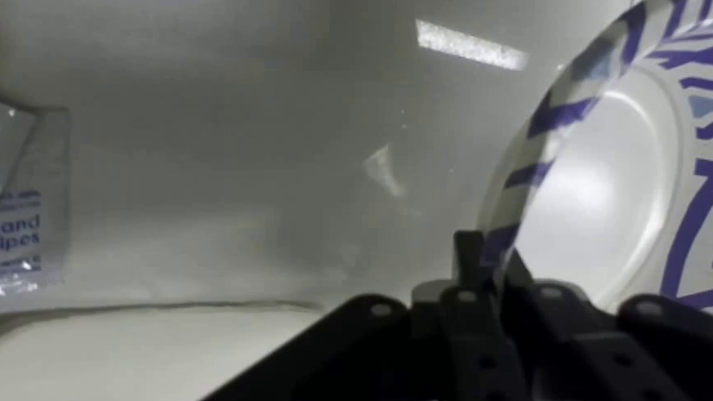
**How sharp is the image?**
The image is rather soft and blurry.

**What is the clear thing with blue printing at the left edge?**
It looks like a plastic wipes packet.

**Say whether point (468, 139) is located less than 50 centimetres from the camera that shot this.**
Yep

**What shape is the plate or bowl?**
Round

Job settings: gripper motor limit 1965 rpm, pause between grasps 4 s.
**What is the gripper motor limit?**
1965 rpm

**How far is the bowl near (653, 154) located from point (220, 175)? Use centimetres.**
Approximately 14.2 centimetres

